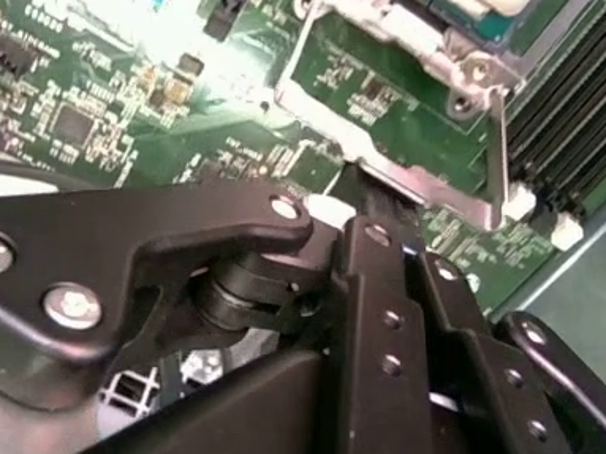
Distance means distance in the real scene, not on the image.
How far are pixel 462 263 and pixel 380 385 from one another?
15.6cm

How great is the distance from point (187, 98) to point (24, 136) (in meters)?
0.057

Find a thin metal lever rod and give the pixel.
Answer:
(503, 157)

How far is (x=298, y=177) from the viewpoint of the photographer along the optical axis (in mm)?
211

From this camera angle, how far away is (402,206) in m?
0.152

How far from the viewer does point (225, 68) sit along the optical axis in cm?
19.3

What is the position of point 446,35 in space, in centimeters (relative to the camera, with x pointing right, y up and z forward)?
(4.2, 5.5, 18.0)

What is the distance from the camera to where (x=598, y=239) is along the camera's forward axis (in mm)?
207

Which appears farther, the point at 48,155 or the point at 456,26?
the point at 48,155

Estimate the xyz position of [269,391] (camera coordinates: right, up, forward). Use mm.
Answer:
(-4, -21, 78)

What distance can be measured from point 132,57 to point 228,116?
0.034 metres

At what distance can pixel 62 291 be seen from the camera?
0.072m

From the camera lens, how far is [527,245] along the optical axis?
0.724 feet

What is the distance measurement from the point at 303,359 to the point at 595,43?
0.146 meters

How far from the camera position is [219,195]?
0.110m

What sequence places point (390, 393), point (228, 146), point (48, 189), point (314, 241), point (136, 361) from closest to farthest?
point (390, 393)
point (136, 361)
point (314, 241)
point (228, 146)
point (48, 189)

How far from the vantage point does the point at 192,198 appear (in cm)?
10.5

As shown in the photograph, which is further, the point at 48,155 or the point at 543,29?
the point at 48,155
